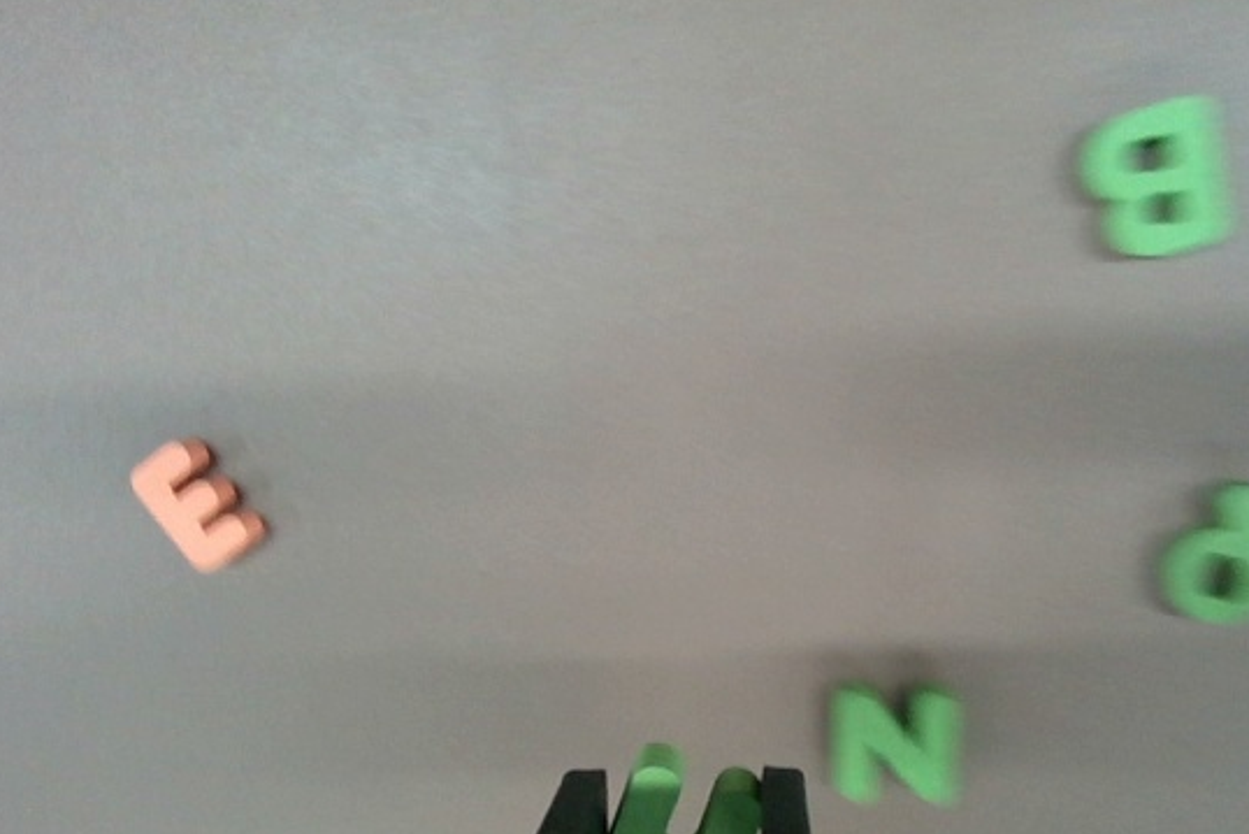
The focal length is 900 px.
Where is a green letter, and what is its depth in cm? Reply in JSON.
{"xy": [1154, 161], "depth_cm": 19.7}
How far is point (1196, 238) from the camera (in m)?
0.20
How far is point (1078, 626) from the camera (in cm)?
22.9
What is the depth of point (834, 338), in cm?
21.6
